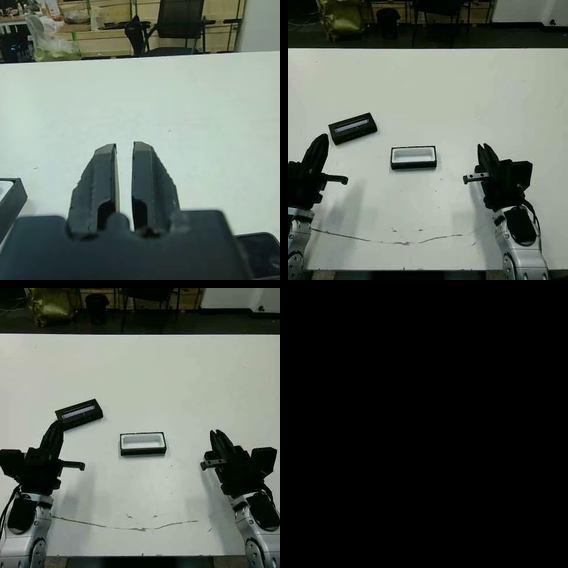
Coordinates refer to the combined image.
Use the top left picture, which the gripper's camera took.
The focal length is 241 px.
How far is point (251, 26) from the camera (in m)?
2.166
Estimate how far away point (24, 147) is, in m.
0.281
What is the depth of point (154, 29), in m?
2.225
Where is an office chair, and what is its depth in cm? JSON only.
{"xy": [179, 19], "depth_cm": 211.7}
